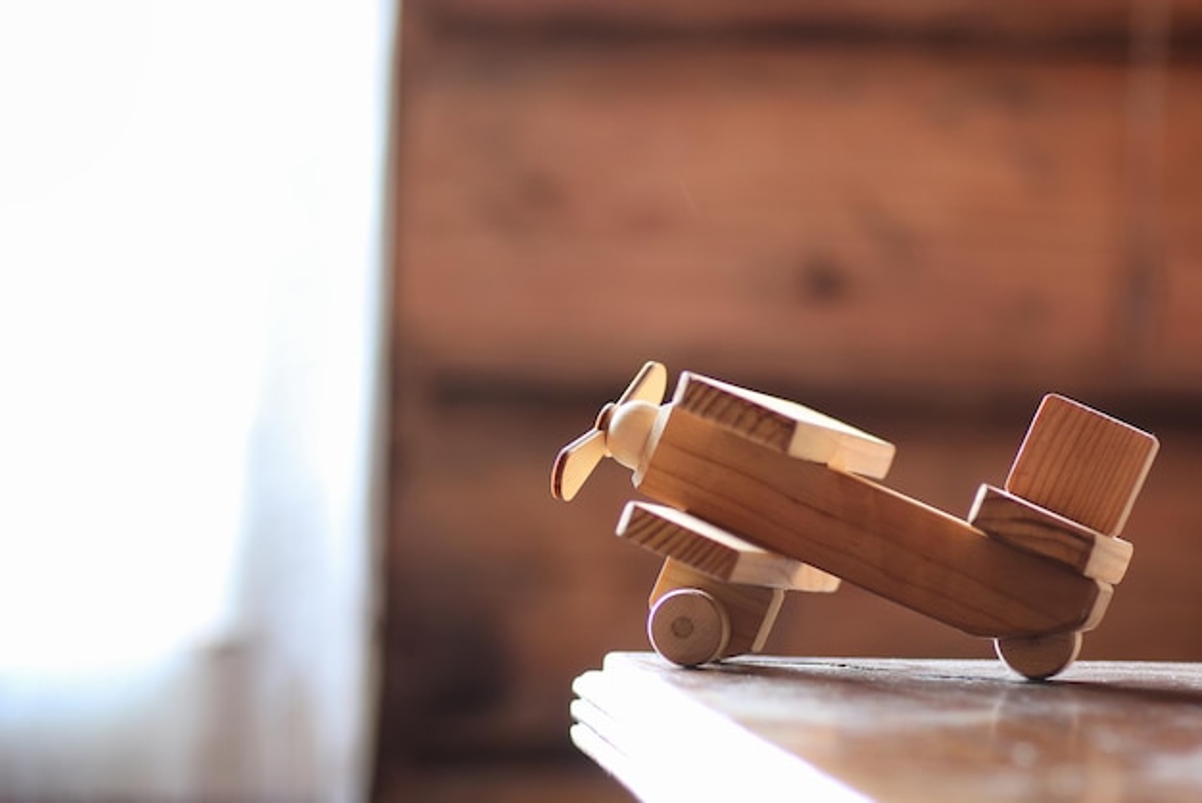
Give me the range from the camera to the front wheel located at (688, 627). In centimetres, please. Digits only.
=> 69.7
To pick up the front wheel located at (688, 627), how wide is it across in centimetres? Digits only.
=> 2.5
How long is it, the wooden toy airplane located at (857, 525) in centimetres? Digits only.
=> 17.5
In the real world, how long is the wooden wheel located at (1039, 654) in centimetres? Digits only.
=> 2.5
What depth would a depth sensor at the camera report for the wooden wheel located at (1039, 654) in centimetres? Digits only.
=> 71.0
